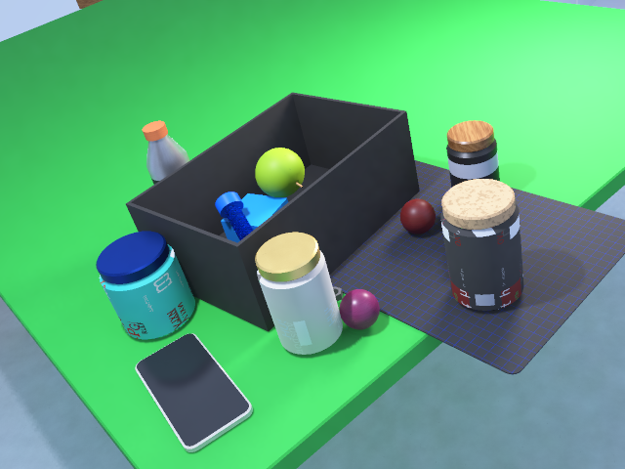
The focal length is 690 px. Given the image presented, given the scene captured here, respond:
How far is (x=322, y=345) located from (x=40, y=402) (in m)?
1.42

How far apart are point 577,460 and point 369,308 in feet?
2.93

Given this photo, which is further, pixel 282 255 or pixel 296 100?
pixel 296 100

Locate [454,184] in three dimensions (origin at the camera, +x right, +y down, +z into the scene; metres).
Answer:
(0.178, -0.063, 0.857)

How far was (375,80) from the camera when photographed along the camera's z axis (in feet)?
4.10

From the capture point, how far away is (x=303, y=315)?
68.4 cm

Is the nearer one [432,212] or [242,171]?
[432,212]

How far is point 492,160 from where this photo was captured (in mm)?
827

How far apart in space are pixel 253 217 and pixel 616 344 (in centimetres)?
110.8

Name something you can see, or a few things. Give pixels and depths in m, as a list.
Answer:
- jar (472, 151): 0.815 m
- phone (192, 392): 0.706 m

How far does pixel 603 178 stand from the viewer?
854 mm

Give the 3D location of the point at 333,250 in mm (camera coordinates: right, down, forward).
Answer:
(25, 19, 815)

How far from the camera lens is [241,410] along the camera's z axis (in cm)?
67.1

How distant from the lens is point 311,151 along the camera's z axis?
102.4 centimetres

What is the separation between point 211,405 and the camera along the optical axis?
2.248 feet

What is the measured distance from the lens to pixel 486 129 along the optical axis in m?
0.82

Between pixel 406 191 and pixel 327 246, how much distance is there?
0.521 ft

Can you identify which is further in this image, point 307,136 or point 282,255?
point 307,136
